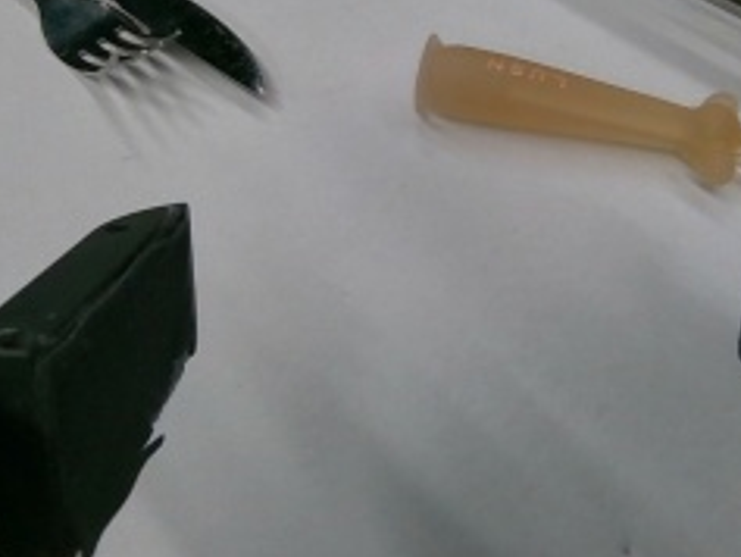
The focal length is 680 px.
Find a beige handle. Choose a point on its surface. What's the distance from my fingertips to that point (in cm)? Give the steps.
Where the fingertips would meet: pixel (453, 227), depth ≈ 11.2 cm
Beige handle: pixel (486, 86), depth ≈ 17.0 cm
Forward = object depth − fingertip depth = 17.0 − 11.2 = 5.8 cm
Right of the fingertips ≈ 1.3 cm
Down from the fingertips ≈ -3.2 cm
Straight-line distance = √(forward² + right² + down²) = √(5.8² + 1.3² + (-3.2)²) = 6.8 cm
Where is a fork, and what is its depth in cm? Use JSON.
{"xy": [95, 35], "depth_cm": 20.0}
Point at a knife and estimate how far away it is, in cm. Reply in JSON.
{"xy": [173, 17], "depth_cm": 19.9}
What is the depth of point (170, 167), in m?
0.17
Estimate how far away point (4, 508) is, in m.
0.06
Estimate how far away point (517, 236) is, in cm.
15.7
